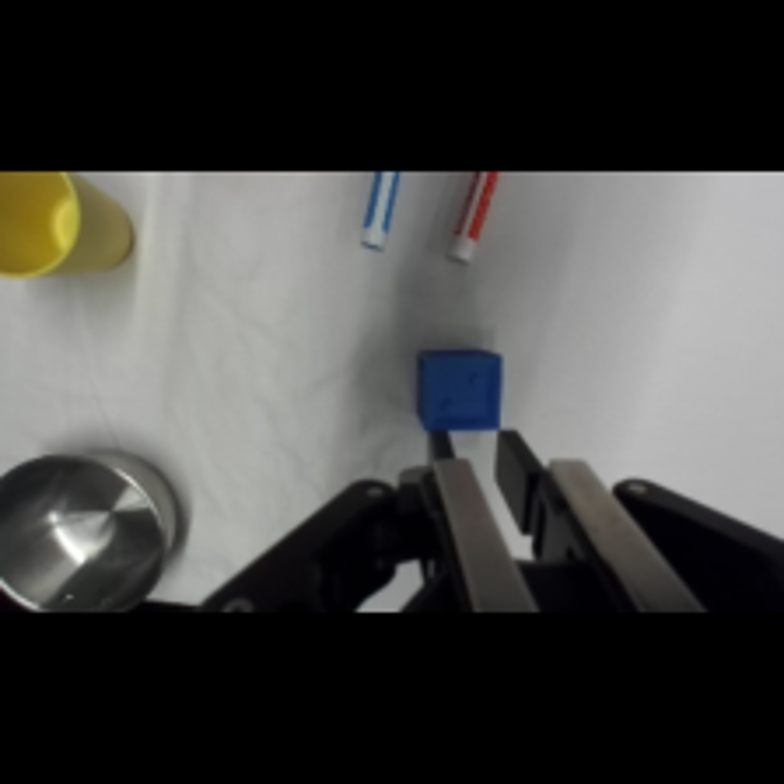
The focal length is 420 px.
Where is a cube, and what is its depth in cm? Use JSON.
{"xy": [460, 386], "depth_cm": 30.3}
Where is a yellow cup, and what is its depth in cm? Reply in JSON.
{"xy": [54, 225], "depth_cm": 30.9}
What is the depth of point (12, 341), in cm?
32.6
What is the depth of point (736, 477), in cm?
38.9
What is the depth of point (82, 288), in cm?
32.2
